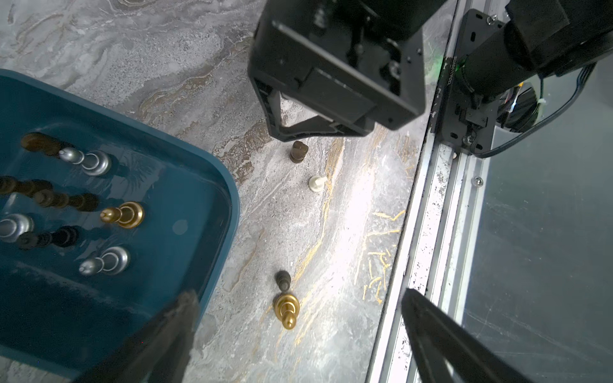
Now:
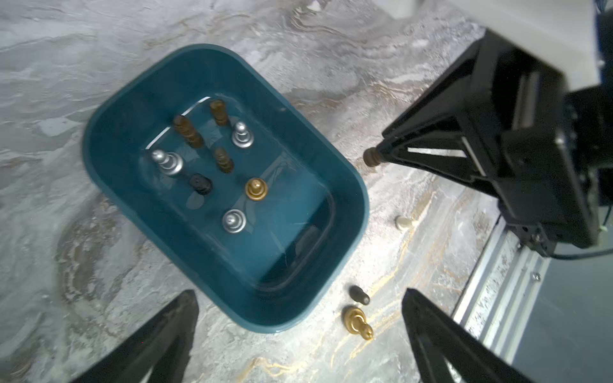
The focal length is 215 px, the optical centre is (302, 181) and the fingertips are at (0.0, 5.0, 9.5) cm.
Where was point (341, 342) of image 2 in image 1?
[281, 334]
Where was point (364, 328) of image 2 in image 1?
[286, 317]
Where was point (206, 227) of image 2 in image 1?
[85, 280]
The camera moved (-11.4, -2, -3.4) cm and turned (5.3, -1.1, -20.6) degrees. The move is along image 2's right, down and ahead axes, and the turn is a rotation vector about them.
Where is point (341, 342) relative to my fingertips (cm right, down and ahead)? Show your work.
Match in image 1: (281, 334)
Lens distortion: small
With the camera's turn undone = (281, 334) rotated by (-5.3, 1.1, 20.6) degrees = (224, 347)
Parallax in x = 224 - 341 = -117 px
Pixels from centre = 224 - 302 = -78 px
Depth = (focal length * move right - pixels from centre * move ahead) / parallax = (215 * (-11.4) - (-78) * (-3.4)) / (-117) = (-2451 - 265.2) / (-117) = -2716.2 / (-117) = 23.2 cm
Right of the camera ≈ 4.3 cm
Down from the camera ≈ 16.3 cm
From the fingertips = (right, down, depth) - fingertips = (4.3, 16.3, 23.2) - (0.0, 5.0, 9.5) = (4.3, 11.3, 13.7) cm
Between the fingers? no
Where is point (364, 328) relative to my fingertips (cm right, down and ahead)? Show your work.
Match in image 1: (286, 317)
Lens distortion: small
With the camera's turn undone = (286, 317) rotated by (-5.3, 1.1, 20.6) degrees = (236, 331)
Parallax in x = 236 - 364 = -128 px
Pixels from centre = 236 - 302 = -66 px
Depth = (focal length * move right - pixels from centre * move ahead) / parallax = (215 * (-11.4) - (-66) * (-3.4)) / (-128) = (-2451 - 224.4) / (-128) = -2675.4 / (-128) = 20.9 cm
Right of the camera ≈ 6.1 cm
Down from the camera ≈ 13.4 cm
From the fingertips = (right, down, depth) - fingertips = (6.1, 13.4, 20.9) - (0.0, 5.0, 9.5) = (6.1, 8.4, 11.4) cm
Between the fingers? no
